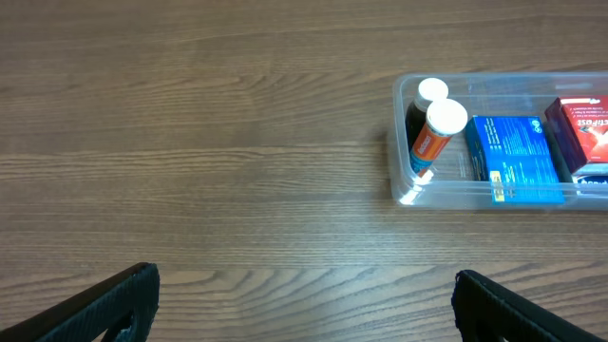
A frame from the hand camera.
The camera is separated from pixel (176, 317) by 339 millimetres.
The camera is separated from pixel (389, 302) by 338 millimetres.
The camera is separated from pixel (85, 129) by 443 millimetres.
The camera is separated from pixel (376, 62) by 472 millimetres.
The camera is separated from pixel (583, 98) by 348 millimetres.
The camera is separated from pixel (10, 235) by 384 millimetres.
